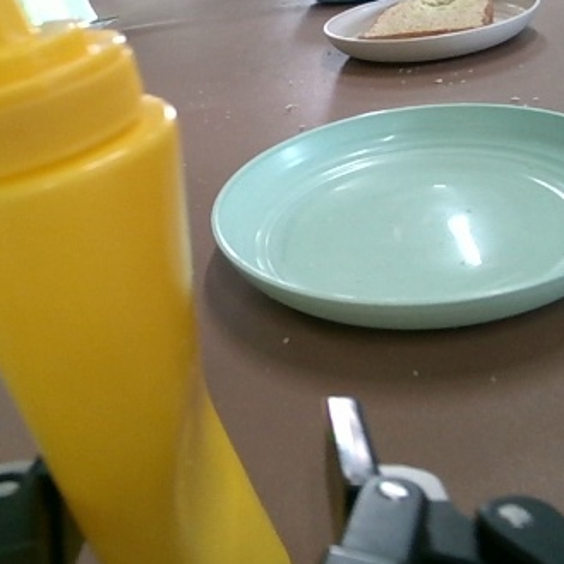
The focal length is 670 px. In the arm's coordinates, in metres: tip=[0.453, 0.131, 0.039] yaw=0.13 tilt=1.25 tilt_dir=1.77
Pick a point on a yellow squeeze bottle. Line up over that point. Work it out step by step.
Yellow squeeze bottle: at (83, 271)
Spot straight below the gripper: (259, 554)
Gap right in the picture ≈ 0.007 m, after correcting for the viewing angle (in raw pixels, the point is left of the landing spot)
Gap up in the picture ≈ -0.057 m, after correcting for the viewing angle (in raw pixels, the point is above the landing spot)
Picture right, in the arm's axes = (cos(yaw), sin(yaw)) = (cos(0.13), sin(0.13)) = (0.992, 0.130)
Picture up, in the arm's axes = (-sin(yaw), cos(yaw)) = (-0.130, 0.992)
Move = gap right × picture right + gap up × picture up = 0.007 × (0.992, 0.130) + (-0.057) × (-0.130, 0.992) = (0.014, -0.056) m
New position = tip + move = (0.453, 0.131) + (0.014, -0.056) = (0.467, 0.075) m
Distance to move = √(0.014² + (-0.056)²) = 0.058 m
Lined up to begin with (within 0.02 m)? 0.058 ≥ 0.02, so no
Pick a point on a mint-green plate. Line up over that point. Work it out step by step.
Mint-green plate: at (431, 213)
Spot straight below the gripper: (259, 554)
Gap right in the picture ≈ 0.088 m
Gap up in the picture ≈ 0.169 m
Picture right, in the arm's axes = (cos(yaw), sin(yaw)) = (cos(0.13), sin(0.13)) = (0.992, 0.130)
Picture up, in the arm's axes = (-sin(yaw), cos(yaw)) = (-0.130, 0.992)
Move = gap right × picture right + gap up × picture up = 0.088 × (0.992, 0.130) + 0.169 × (-0.130, 0.992) = (0.065, 0.179) m
New position = tip + move = (0.453, 0.131) + (0.065, 0.179) = (0.518, 0.310) m
Distance to move = √(0.065² + 0.179²) = 0.190 m
Lined up to begin with (within 0.02 m)? 0.190 ≥ 0.02, so no
